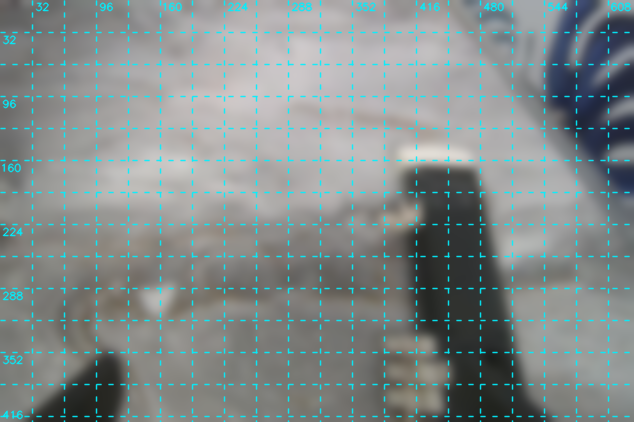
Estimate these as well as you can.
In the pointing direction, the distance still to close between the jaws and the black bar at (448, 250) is 98 mm.
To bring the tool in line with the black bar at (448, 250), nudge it right.
